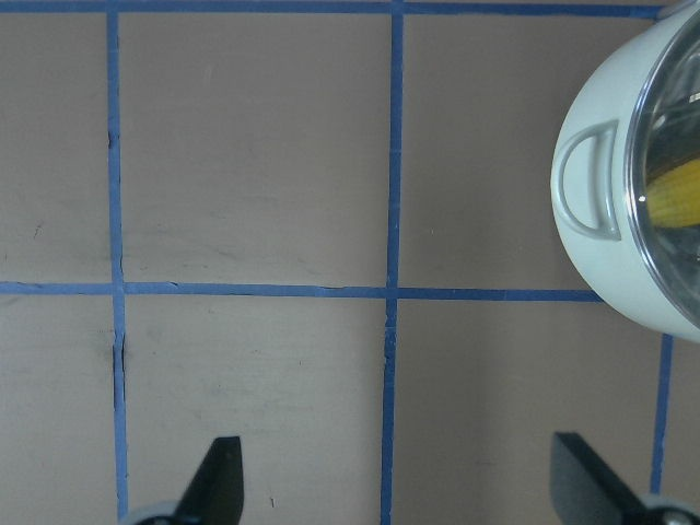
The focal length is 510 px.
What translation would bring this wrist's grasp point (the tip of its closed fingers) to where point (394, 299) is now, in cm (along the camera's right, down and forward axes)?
(2.2, -2.6, 27.5)

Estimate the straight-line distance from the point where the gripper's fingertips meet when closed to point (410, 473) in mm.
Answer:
318

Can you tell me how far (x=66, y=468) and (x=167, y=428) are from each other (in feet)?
0.34

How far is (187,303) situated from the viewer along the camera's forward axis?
0.44 meters

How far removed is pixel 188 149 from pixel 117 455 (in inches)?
11.01

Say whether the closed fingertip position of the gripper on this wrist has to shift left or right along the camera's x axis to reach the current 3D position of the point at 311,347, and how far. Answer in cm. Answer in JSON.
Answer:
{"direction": "left", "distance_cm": 5.0}

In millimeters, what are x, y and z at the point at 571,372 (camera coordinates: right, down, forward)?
(188, 96, 438)

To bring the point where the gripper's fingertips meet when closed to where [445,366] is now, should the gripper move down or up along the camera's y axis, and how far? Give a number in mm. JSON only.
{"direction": "down", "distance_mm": 33}

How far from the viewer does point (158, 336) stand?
442mm

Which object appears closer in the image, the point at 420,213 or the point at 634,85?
the point at 634,85

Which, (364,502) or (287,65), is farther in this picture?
(364,502)

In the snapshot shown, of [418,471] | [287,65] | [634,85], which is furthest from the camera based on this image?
[418,471]

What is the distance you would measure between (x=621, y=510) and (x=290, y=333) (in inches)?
13.80

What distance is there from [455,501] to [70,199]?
0.43 metres

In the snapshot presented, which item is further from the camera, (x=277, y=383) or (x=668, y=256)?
(x=277, y=383)

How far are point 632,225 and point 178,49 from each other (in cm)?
36.9

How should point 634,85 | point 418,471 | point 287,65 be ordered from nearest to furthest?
point 634,85 → point 287,65 → point 418,471

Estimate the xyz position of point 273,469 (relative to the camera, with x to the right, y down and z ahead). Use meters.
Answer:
(-0.072, 0.186, 0.451)

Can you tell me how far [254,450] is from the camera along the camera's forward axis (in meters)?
0.45

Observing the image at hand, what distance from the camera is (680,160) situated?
336mm

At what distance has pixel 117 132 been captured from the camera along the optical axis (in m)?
0.43

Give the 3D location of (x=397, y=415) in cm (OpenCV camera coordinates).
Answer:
(3.8, 13.5, 44.4)

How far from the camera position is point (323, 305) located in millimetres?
437

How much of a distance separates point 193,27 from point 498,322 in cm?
35.7

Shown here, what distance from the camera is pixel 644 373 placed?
0.44 metres

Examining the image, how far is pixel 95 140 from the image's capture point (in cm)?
42.9

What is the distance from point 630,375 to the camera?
43.7 cm
